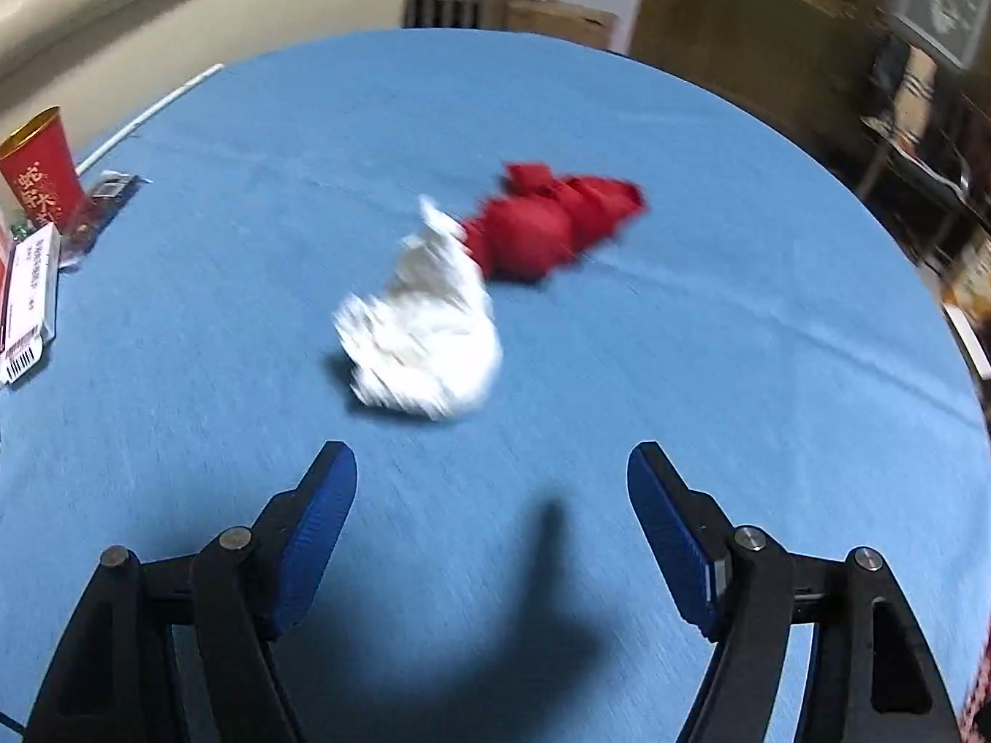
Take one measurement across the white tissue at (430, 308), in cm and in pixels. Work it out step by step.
Real span ~ 5.6 cm
Edges: (338, 333), (487, 293)
Span in pixels = sqrt((487 - 338)**2 + (333 - 293)**2) = 154 px
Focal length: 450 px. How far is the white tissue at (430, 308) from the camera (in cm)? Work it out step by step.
Depth = focal length * real span / span in pixels = 450 * 5.6 / 154 = 16.4 cm
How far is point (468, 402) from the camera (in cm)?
17.3
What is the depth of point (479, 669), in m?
0.112
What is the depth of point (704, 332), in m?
0.206
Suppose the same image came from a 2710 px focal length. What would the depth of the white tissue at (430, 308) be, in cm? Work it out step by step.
Depth = focal length * real span / span in pixels = 2710 * 5.6 / 154 = 98.5 cm
